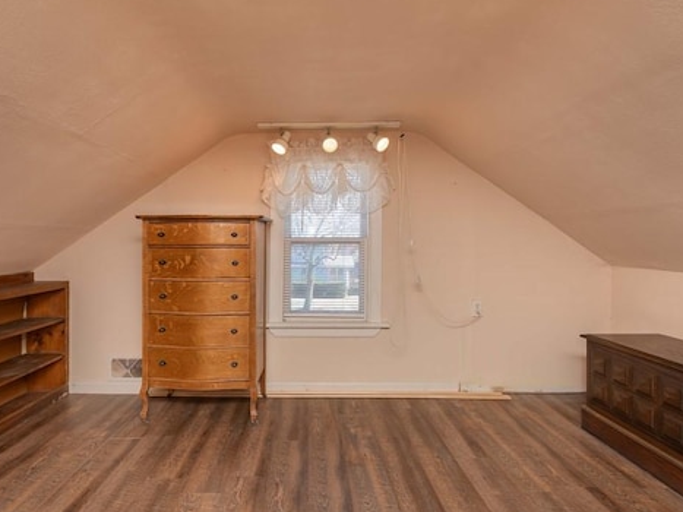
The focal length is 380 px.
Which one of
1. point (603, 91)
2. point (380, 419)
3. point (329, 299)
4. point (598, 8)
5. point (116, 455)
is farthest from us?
point (329, 299)

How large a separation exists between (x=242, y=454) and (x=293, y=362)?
991 mm

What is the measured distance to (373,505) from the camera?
1730mm

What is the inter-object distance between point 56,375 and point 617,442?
3.87 m

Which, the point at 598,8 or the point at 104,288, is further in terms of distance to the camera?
the point at 104,288

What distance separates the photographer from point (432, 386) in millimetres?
3131

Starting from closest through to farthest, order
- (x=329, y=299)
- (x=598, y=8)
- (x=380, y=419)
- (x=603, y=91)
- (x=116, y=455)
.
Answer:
(x=598, y=8) < (x=603, y=91) < (x=116, y=455) < (x=380, y=419) < (x=329, y=299)

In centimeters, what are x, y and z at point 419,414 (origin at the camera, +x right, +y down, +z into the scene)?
(55, 115, 273)

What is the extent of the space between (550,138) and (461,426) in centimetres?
186

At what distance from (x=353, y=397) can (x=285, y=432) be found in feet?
2.46

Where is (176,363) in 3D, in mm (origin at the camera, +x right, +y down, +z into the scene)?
(-1122, 727, 2448)

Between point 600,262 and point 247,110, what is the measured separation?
3.01 meters

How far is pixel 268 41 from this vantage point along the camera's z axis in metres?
1.70

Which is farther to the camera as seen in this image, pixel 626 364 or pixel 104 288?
pixel 104 288

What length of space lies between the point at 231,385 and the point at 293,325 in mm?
724

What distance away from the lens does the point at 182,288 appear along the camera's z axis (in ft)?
8.02

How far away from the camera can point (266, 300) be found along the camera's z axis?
3016mm

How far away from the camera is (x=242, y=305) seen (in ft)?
8.14

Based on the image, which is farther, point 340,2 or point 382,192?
point 382,192

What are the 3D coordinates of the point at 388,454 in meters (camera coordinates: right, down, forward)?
(0.26, 1.16, 2.19)

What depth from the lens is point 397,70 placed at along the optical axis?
202 centimetres

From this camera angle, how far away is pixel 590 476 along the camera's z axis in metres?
2.05

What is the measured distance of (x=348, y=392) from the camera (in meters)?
3.02
